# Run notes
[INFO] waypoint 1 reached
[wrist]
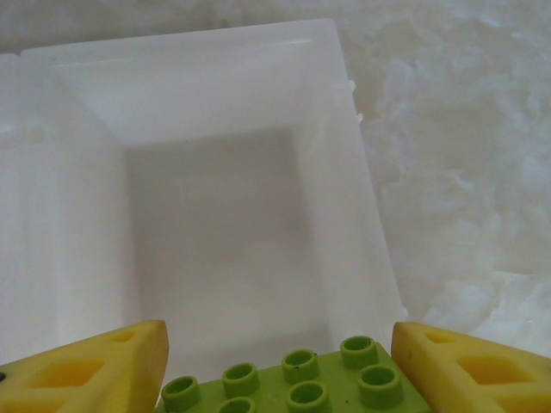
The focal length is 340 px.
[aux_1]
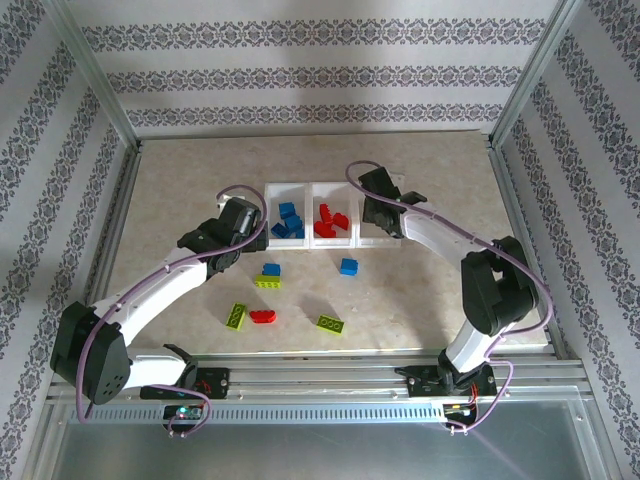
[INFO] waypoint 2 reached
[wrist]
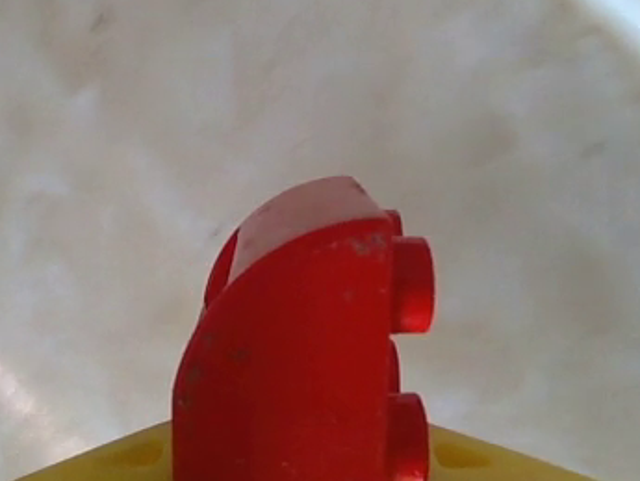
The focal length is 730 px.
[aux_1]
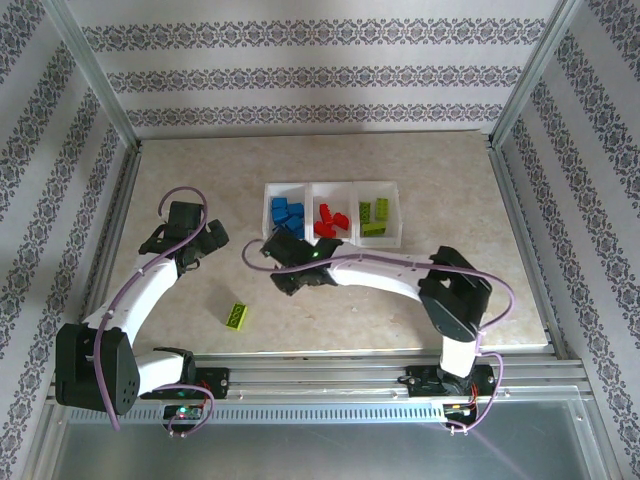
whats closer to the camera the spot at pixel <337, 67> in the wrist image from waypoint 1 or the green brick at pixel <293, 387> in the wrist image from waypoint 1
Closer: the green brick at pixel <293, 387> in the wrist image from waypoint 1
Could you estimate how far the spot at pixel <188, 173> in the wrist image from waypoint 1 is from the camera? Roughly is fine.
About 20 cm.
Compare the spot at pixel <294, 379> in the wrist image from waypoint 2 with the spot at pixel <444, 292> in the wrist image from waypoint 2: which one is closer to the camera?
Closer: the spot at pixel <294, 379> in the wrist image from waypoint 2
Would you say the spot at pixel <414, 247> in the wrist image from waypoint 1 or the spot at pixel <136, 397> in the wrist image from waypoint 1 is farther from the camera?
The spot at pixel <414, 247> in the wrist image from waypoint 1 is more distant.
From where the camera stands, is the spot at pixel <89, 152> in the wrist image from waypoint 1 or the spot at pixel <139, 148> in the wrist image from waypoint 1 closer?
The closer one is the spot at pixel <89, 152> in the wrist image from waypoint 1.
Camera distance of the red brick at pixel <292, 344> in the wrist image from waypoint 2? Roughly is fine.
Maybe 7 cm.
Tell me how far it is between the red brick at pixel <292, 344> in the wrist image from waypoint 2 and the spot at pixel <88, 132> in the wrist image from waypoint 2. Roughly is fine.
My estimate is 13 cm.
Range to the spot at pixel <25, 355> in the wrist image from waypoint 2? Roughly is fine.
Depth: 18 cm.
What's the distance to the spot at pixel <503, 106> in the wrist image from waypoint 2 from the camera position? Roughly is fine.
Roughly 18 cm from the viewpoint.
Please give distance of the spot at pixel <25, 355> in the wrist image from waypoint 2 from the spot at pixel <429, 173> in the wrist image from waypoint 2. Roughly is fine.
It comes to 11 cm.
